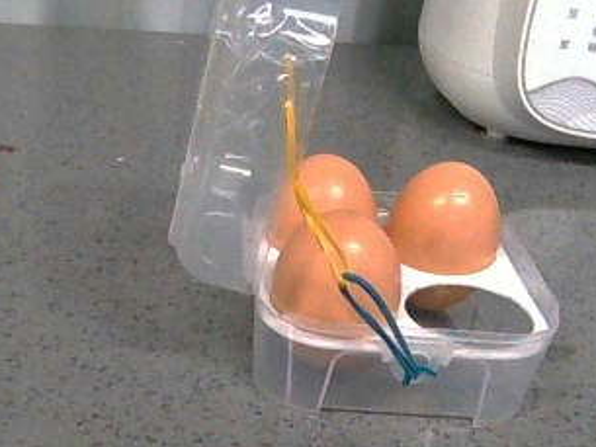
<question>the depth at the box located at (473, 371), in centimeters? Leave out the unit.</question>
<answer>25.2</answer>
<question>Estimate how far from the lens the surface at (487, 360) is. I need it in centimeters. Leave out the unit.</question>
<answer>25.0</answer>
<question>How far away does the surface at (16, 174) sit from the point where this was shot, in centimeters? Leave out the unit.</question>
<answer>40.5</answer>
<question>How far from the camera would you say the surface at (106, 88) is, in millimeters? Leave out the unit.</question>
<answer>557</answer>
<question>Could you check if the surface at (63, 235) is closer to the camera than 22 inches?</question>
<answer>Yep</answer>
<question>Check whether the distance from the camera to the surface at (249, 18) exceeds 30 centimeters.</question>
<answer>Nope</answer>
